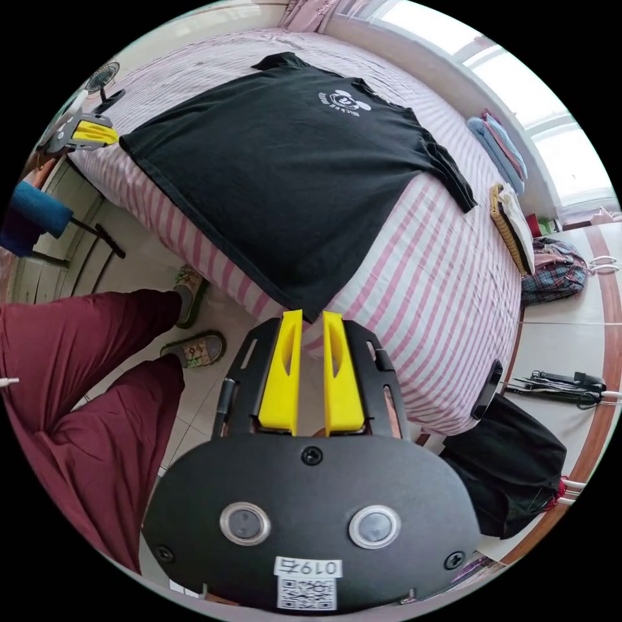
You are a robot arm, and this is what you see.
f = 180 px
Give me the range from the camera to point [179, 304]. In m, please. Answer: ~0.631 m
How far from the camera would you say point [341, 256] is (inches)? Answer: ~10.7 in
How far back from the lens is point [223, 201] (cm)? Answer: ~22.7 cm
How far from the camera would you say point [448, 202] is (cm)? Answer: ~38.2 cm
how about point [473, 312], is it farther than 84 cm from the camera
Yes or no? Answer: no
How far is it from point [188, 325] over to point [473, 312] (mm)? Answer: ~1093 mm
